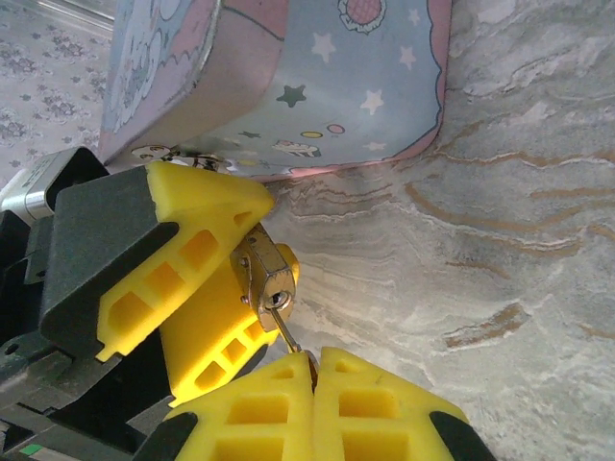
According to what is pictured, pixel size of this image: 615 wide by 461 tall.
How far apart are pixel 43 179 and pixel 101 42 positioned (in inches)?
27.69

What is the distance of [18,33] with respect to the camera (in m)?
0.630

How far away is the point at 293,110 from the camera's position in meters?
0.093

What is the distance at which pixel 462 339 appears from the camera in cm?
10.1

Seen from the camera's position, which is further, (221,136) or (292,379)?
(221,136)

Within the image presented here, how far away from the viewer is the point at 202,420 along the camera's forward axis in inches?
2.45

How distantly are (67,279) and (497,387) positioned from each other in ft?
0.354

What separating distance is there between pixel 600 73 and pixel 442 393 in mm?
88

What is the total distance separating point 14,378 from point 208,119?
75 mm

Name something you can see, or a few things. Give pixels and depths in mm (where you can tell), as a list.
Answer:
- key (286, 331)
- padlock (263, 272): 111 mm

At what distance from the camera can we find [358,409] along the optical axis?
73mm

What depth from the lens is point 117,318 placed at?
0.315ft

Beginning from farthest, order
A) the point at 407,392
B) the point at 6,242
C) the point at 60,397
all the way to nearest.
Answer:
the point at 6,242 → the point at 60,397 → the point at 407,392

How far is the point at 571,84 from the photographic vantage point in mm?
86

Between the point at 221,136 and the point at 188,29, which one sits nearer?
the point at 188,29

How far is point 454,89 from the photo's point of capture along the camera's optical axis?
112 millimetres

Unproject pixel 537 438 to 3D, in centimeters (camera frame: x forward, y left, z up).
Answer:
(8.4, -5.2, -4.7)

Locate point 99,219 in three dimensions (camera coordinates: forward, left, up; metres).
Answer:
(0.104, 0.058, 0.003)
